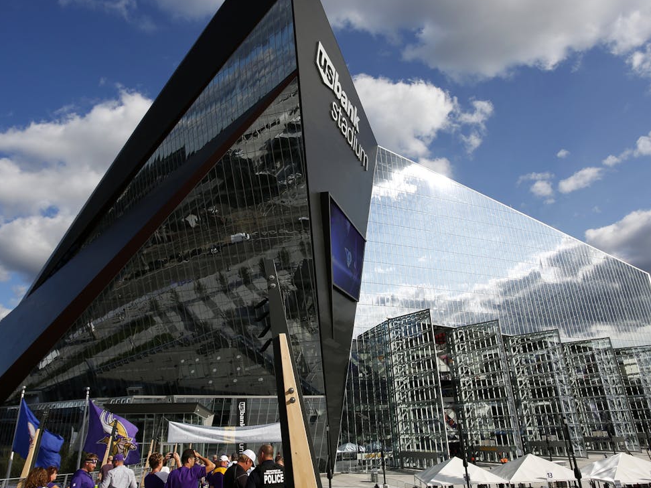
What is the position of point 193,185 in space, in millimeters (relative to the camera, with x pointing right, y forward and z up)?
(-9516, 33100, 4287)

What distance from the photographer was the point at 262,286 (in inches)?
1340

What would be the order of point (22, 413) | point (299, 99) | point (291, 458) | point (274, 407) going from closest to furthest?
point (291, 458) < point (22, 413) < point (299, 99) < point (274, 407)

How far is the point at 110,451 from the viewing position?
51.9ft

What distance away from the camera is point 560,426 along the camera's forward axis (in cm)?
5889

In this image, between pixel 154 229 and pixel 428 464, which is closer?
pixel 154 229

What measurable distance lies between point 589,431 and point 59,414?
67.8 m

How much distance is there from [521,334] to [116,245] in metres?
56.5

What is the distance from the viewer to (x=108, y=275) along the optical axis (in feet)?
119

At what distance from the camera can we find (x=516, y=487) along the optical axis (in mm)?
34260

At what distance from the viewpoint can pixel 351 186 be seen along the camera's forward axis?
39.7 m

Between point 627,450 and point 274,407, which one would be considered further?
point 627,450

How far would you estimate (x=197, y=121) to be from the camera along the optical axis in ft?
136

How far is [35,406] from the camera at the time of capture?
40264mm

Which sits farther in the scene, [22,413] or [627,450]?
[627,450]

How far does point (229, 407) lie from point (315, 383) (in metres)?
7.19

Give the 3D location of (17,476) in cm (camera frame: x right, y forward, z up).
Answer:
(-2270, 3391, -1705)

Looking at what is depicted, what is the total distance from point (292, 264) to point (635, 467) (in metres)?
23.3

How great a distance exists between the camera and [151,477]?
8.64m

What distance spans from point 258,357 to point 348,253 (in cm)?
1091

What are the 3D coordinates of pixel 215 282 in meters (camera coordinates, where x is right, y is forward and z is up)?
(-8.33, 34.82, -2.88)

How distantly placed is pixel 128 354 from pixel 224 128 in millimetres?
20143

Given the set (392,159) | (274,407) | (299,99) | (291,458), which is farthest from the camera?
(392,159)
